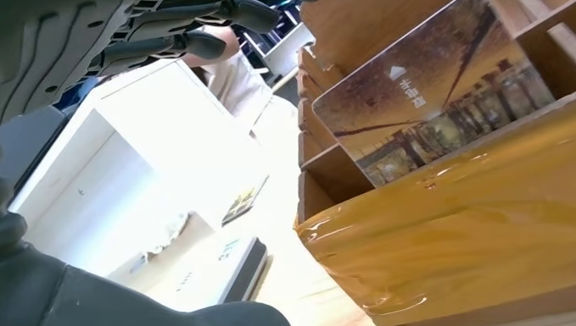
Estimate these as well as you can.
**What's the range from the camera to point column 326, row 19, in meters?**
Approximately 0.220 m.

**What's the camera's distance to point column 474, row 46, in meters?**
Approximately 0.097 m.

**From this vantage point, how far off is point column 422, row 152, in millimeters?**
Approximately 117 mm.

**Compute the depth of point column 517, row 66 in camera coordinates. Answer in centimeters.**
Approximately 9.7 cm.

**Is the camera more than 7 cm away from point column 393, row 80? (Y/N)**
Y.

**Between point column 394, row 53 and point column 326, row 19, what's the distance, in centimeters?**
Approximately 12.9 cm.

